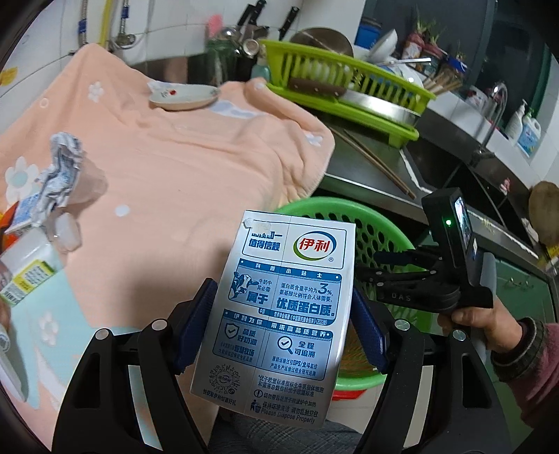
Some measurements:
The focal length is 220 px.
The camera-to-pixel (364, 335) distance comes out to 0.082 m.
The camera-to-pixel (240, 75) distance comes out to 0.536 m.
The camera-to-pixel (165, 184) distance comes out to 0.242 m.
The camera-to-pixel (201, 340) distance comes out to 0.084 m.
